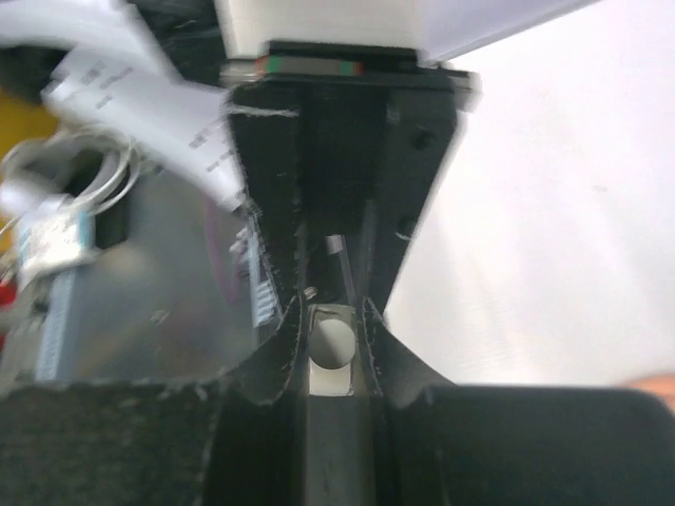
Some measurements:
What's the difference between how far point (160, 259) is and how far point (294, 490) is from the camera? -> About 55.6cm.
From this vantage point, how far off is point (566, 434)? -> About 3.2cm.
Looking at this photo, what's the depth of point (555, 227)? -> About 45.7cm.
